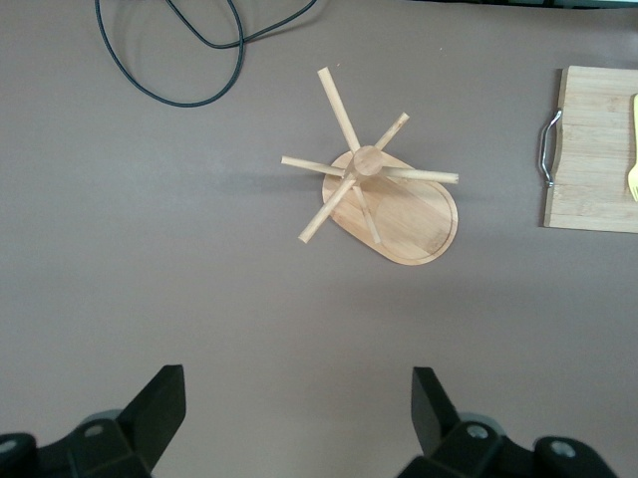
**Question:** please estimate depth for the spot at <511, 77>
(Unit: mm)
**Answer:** 582 mm

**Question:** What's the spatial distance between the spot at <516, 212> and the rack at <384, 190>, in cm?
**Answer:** 21.3 cm

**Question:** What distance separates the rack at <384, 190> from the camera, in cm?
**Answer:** 58.9 cm

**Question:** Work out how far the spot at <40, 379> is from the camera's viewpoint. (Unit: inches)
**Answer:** 24.7 in

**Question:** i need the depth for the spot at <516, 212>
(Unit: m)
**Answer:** 0.602 m

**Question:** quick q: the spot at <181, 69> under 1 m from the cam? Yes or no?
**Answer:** Yes

